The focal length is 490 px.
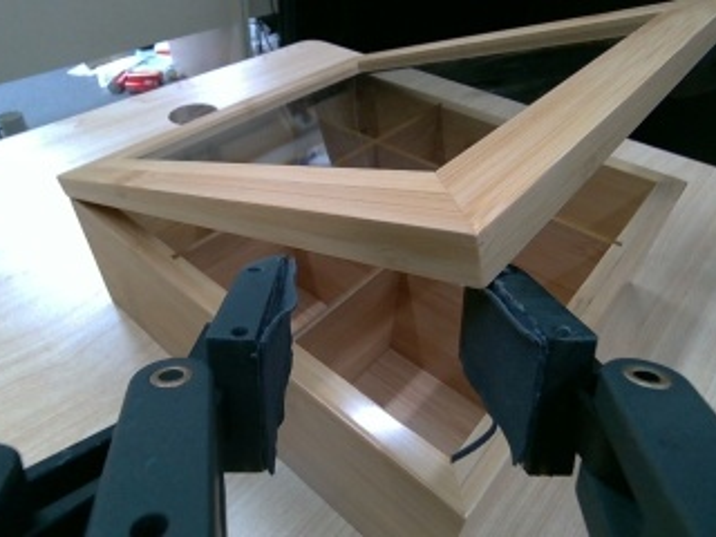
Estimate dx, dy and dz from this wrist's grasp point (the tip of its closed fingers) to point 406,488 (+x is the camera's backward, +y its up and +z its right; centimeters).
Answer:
(-3.2, -5.9, 1.0)

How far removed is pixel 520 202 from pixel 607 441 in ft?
0.143

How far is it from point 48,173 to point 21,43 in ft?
4.346

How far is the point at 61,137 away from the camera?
1.428ft

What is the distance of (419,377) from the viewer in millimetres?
245

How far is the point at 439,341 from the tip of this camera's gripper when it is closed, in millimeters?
123

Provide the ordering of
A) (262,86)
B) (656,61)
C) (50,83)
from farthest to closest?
(50,83) → (262,86) → (656,61)

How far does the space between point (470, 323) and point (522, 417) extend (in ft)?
0.066

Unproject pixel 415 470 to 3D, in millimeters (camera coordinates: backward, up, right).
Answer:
(-140, -58, 16)

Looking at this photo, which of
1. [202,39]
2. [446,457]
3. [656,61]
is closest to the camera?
[446,457]

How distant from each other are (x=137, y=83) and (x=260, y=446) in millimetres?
2455

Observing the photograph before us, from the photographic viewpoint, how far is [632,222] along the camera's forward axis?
0.233 m

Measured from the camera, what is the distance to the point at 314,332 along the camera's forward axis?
0.187 metres

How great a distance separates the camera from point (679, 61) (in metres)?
0.178

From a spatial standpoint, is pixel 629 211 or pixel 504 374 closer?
pixel 504 374

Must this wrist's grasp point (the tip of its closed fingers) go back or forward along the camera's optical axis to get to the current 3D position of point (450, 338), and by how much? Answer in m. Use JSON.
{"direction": "forward", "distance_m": 0.109}

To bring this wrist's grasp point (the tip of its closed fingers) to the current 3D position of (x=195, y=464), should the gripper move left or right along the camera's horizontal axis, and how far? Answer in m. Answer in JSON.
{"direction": "left", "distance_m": 0.022}

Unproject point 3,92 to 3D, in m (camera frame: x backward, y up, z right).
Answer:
(-2.068, 0.780, -1.575)

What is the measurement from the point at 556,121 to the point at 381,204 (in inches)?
2.51

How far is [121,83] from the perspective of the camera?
2166mm

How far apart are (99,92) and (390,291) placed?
7.884 ft

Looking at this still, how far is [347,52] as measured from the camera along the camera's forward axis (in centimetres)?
61.7

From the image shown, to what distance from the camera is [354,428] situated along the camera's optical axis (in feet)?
0.493

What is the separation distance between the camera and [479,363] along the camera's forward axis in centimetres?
8.9

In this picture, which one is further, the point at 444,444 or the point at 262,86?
the point at 262,86

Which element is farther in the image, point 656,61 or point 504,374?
point 656,61

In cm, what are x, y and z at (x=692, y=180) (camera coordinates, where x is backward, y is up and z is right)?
(-40.4, 7.2, 27.1)
